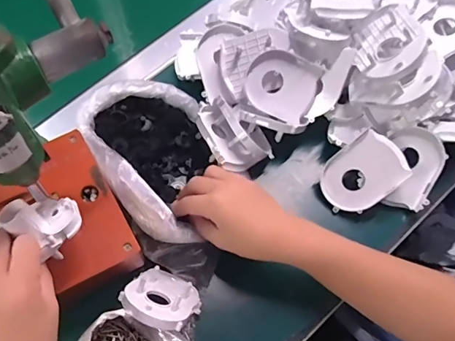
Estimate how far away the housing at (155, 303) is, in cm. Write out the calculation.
Edge pixels: (128, 283), (198, 315)
Physical size ≈ 7.2 cm
Size in pixels = √((198 − 128)² + (315 − 283)²) = 77 px
Focal length ≈ 420 px
Distance from the camera = focal length × physical size ÷ size in pixels = 420 × 7.2 ÷ 77 = 39.3 cm
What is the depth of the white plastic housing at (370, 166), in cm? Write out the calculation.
Edge pixels: (328, 202), (397, 146)
Physical size ≈ 9.5 cm
Size in pixels = √((397 − 328)² + (202 − 146)²) = 89 px
Distance from the camera = focal length × physical size ÷ size in pixels = 420 × 9.5 ÷ 89 = 44.8 cm
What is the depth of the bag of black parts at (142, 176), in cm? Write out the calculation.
Edge pixels: (107, 85), (209, 284)
Physical size ≈ 24.2 cm
Size in pixels = √((209 − 107)² + (284 − 85)²) = 224 px
Distance from the camera = focal length × physical size ÷ size in pixels = 420 × 24.2 ÷ 224 = 45.4 cm
